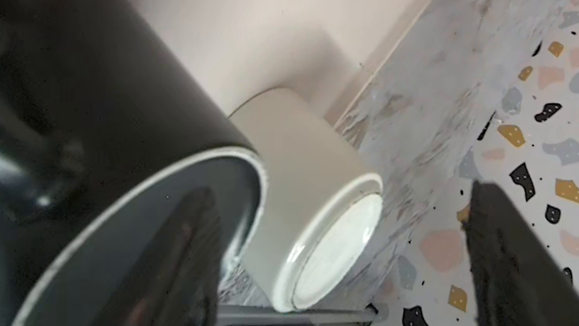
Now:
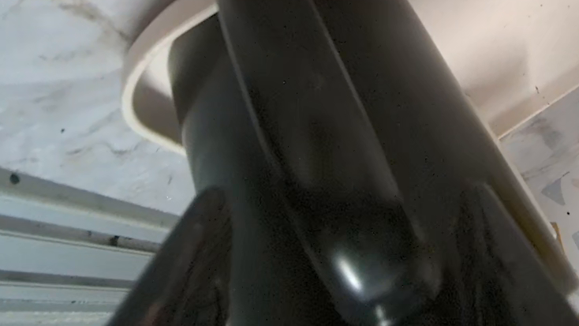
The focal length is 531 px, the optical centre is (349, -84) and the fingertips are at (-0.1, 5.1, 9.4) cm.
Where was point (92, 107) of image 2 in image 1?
out of view
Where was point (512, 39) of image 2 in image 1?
[301, 23]
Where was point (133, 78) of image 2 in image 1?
out of view
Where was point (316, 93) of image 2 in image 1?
out of view
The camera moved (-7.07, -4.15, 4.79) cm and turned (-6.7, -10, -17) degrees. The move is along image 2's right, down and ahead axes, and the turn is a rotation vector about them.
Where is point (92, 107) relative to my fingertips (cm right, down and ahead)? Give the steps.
In image 1: out of view, so can't triangulate
Depth ≈ 16.6 cm
Right of the camera ≈ -8.0 cm
Down from the camera ≈ 5.5 cm
From the fingertips = (right, down, depth) − fingertips = (-8.0, 5.5, 16.6) − (-0.1, 5.1, 9.4) = (-7.9, 0.4, 7.2) cm
Between the fingers? no
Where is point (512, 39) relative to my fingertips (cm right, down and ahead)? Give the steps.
In image 1: (301, 23)
Lens distortion: small
Without the rotation = (301, 23) rotated by (6.7, 10, 17) degrees = (373, -45)
Shift in x = 373 − 512 = -139 px
Pixels from centre = 373 − 349 = 24 px
Depth = (focal length × move right − pixels from centre × move ahead) ÷ shift = (531 × (-7.07) − 24 × 4.79) ÷ (-139) = (-3754.17 − 114.96) ÷ (-139) = -3869.13 ÷ (-139) = 27.8 cm
Right of the camera ≈ 8.5 cm
Down from the camera ≈ 6.0 cm
From the fingertips = (right, down, depth) − fingertips = (8.5, 6.0, 27.8) − (-0.1, 5.1, 9.4) = (8.6, 0.9, 18.4) cm
Between the fingers? no
